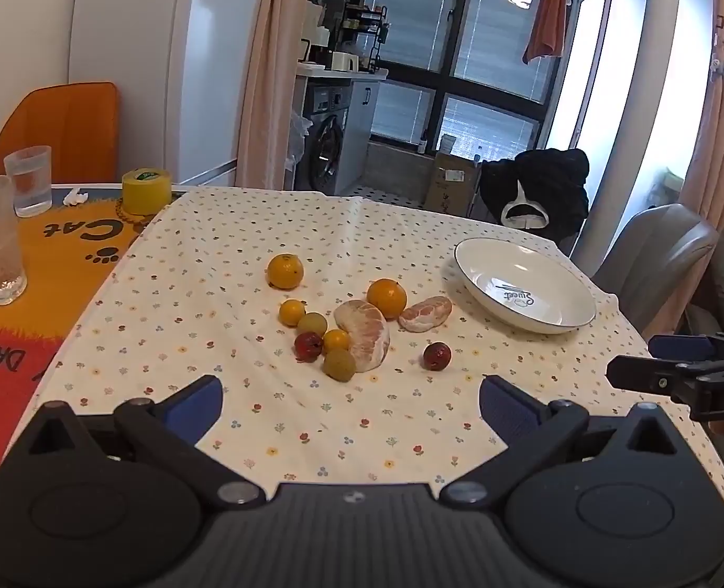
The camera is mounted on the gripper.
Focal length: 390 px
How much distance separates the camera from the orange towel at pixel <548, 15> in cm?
Roughly 159.4 centimeters

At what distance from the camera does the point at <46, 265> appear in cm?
Roughly 36.2 centimeters

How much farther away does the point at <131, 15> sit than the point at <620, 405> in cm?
Roughly 38.8 centimeters

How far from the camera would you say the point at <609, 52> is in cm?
Roughly 139.6 centimeters

